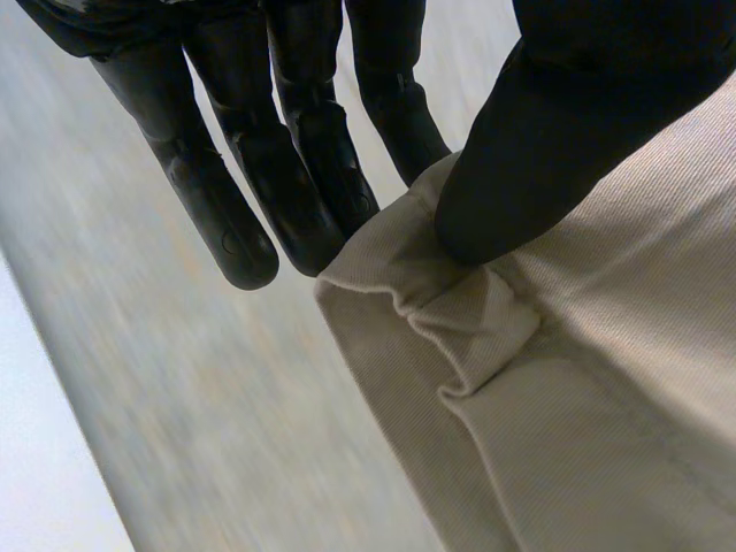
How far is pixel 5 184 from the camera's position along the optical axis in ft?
2.052

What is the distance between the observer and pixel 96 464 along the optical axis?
0.590 m

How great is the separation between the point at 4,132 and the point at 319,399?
580mm

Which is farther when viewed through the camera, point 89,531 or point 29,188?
point 29,188

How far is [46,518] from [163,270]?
0.316m

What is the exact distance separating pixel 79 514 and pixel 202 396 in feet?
0.612

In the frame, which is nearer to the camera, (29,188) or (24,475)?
(24,475)

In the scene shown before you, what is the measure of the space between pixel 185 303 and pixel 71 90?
342 millimetres

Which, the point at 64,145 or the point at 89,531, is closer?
the point at 89,531

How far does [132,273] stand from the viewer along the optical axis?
635mm

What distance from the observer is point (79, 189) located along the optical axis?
635mm

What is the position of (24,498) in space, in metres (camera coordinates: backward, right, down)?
(-0.471, -0.362, 0.230)

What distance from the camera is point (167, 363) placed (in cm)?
62.5

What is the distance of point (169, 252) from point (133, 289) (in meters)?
0.071

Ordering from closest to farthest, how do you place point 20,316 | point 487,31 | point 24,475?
point 24,475 < point 20,316 < point 487,31

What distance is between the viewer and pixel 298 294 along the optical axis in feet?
2.150

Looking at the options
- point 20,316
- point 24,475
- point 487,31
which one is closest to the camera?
point 24,475

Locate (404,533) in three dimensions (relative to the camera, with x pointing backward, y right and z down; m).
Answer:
(-0.622, 0.049, 0.351)

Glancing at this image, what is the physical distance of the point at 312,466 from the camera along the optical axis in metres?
0.624

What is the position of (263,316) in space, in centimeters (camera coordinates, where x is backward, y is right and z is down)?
(-64.6, -15.0, 5.3)

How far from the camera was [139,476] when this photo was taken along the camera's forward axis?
60.3cm

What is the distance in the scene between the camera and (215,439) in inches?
24.33

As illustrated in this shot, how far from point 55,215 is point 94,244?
67 mm
